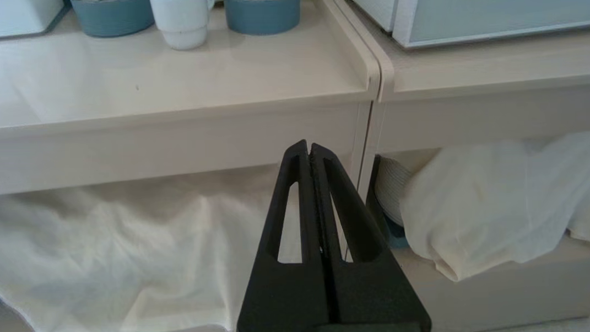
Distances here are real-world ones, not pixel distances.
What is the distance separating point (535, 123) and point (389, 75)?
0.252m

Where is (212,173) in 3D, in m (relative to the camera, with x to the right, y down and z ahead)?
(-0.161, 0.015, 0.689)

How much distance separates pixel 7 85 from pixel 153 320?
19.74 inches

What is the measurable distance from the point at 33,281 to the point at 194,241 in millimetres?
334

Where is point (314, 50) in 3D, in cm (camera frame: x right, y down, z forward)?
(2.6, -15.9, 49.3)

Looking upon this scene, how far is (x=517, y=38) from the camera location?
1.713ft

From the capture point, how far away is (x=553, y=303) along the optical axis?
3.261 feet

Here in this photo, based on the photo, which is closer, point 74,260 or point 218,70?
point 218,70

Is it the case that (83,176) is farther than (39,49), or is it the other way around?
(39,49)

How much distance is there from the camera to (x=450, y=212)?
75.1 centimetres

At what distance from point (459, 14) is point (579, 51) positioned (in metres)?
0.180

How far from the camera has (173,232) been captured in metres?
0.665

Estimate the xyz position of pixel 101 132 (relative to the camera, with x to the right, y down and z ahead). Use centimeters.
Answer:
(-21.9, -3.9, 39.3)

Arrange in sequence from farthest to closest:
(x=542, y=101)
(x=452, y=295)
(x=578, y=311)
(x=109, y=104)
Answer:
(x=578, y=311) → (x=452, y=295) → (x=542, y=101) → (x=109, y=104)

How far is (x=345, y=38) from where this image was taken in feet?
1.535

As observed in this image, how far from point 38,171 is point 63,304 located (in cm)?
41.7

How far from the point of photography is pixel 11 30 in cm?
52.8

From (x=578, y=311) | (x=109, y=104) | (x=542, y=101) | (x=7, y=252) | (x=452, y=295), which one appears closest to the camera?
(x=109, y=104)

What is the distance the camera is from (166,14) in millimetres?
455

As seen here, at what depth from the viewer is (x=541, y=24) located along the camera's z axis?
49.8 centimetres

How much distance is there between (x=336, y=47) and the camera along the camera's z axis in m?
0.496

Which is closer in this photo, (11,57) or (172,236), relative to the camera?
(11,57)

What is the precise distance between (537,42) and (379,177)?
1.399 ft
